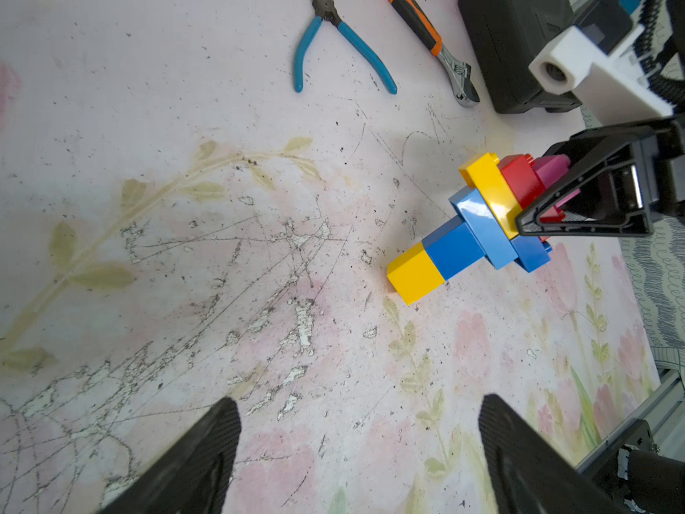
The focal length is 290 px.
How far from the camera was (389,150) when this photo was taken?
0.996 ft

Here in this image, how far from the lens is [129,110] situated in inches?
8.07

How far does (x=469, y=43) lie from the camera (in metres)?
0.414

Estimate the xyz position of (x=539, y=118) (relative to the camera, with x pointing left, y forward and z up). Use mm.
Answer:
(-337, 467, 223)

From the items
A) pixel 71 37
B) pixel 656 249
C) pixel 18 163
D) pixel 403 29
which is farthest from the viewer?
pixel 656 249

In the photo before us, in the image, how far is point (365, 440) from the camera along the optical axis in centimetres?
23.4

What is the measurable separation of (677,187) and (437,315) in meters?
0.193

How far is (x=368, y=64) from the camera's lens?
0.313m

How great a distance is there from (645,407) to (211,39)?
74.6 cm

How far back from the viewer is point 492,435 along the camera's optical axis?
0.283 feet

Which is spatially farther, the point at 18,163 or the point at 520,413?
the point at 520,413

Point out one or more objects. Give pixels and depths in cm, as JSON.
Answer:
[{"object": "blue block", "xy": [467, 240], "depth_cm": 22.2}, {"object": "orange-handled wrench", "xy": [433, 41], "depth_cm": 35.5}]

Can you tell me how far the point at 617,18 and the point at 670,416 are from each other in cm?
63.6

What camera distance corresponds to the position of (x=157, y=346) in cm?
18.8

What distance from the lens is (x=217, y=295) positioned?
20.8cm

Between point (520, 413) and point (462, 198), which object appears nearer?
point (462, 198)

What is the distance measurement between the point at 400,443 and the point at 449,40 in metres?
0.471

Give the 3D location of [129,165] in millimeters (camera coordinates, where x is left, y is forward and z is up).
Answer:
(141, 199, 57)
